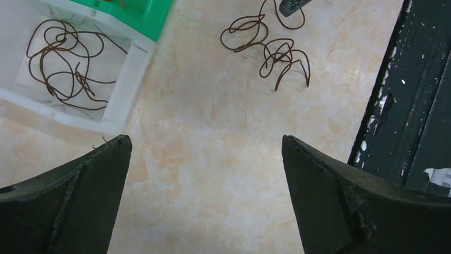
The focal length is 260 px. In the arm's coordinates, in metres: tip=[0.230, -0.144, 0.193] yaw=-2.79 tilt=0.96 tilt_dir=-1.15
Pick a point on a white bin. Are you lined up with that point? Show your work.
White bin: pixel (15, 6)
Where the gripper would land if it went straight down: (221, 136)
Error right in the image: about -0.236 m
Error up in the image: about 0.154 m
Image right, in the arm's axes = (cos(yaw), sin(yaw)) = (cos(-2.79), sin(-2.79)) = (-0.939, -0.344)
Image up, in the arm's axes = (-sin(yaw), cos(yaw)) = (0.344, -0.939)
Move = error right * image right + error up * image up = -0.236 * (-0.939, -0.344) + 0.154 * (0.344, -0.939) = (0.275, -0.063) m
Target = tip + move = (0.230, -0.144) + (0.275, -0.063) = (0.505, -0.207) m
Distance to move = sqrt(0.275^2 + (-0.063)^2) = 0.282 m
Lined up (within 0.02 m)? 0.282 >= 0.02, so no
